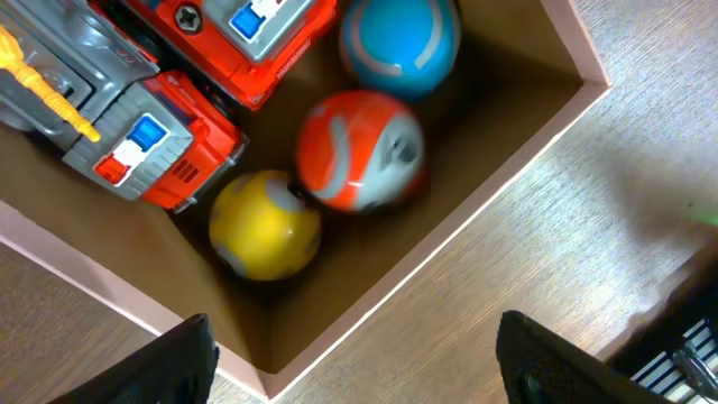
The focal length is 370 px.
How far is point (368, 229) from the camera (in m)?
0.191
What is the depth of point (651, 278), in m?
0.325
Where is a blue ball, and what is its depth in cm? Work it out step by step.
Pixel: (399, 40)
Endpoints: (341, 49), (457, 49)
Size in pixels = 457 - 341 = 116 px
Actual size ≈ 5.5 cm
Depth = focal length × actual size / size in pixels = 370 × 5.5 / 116 = 17.5 cm
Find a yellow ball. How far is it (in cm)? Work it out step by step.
Pixel: (265, 236)
Endpoints: (229, 185), (298, 269)
Size in pixels = √((298 - 229)² + (269 - 185)²) = 109 px
Actual size ≈ 5.6 cm
Depth = focal length × actual size / size in pixels = 370 × 5.6 / 109 = 19.0 cm
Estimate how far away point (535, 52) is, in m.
0.155
